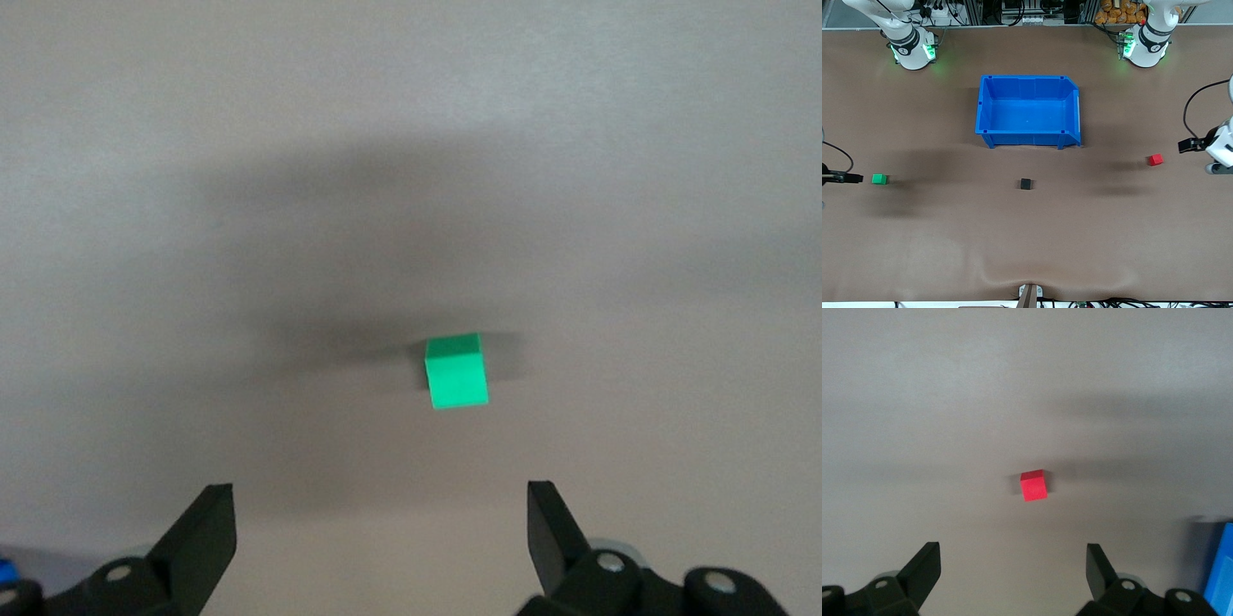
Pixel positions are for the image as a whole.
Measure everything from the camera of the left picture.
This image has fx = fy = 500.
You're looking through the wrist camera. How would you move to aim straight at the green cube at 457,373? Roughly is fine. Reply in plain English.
To face the green cube at 457,373 head-on, the hand should translate 40 mm to the right and 1 mm up.
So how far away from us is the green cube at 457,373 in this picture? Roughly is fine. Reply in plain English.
In this image, the depth of the green cube at 457,373 is roughly 321 mm.
